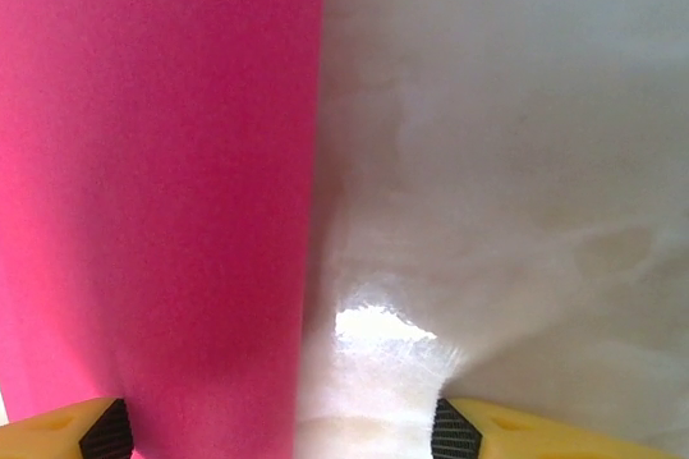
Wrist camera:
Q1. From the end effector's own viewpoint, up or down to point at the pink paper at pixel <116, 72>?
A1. up

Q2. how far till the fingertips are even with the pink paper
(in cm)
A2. 1.2

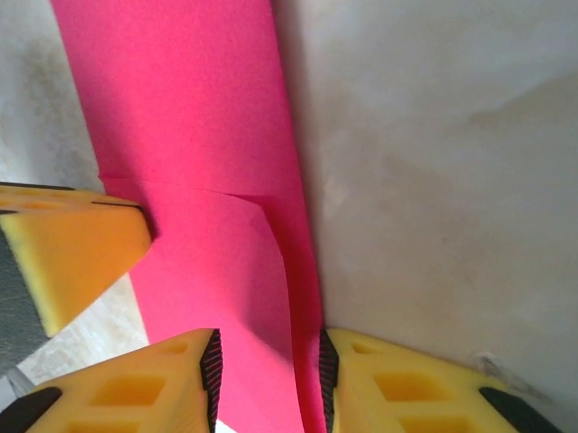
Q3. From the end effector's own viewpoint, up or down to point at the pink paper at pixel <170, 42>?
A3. up

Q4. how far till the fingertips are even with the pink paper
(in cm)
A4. 3.2

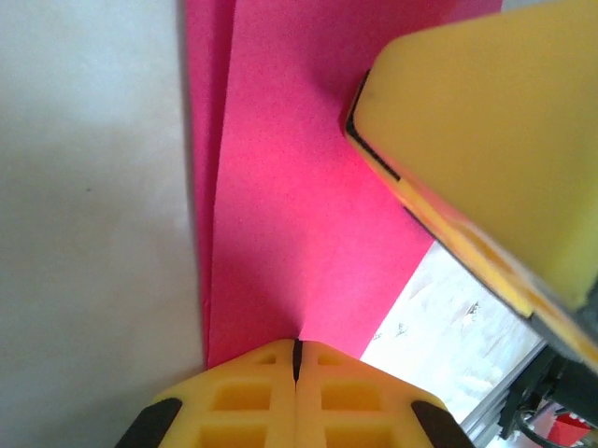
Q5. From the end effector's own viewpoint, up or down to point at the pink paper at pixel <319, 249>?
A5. up

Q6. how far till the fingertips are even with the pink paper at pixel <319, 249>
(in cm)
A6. 0.5

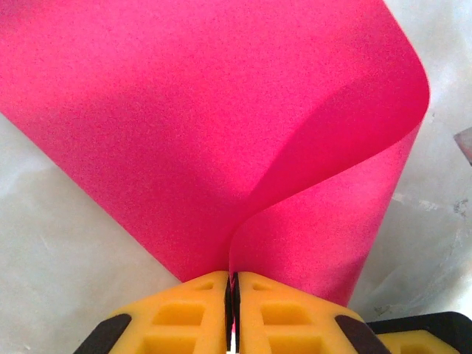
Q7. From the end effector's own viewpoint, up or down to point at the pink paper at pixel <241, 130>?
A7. up

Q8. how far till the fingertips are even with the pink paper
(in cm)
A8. 1.1

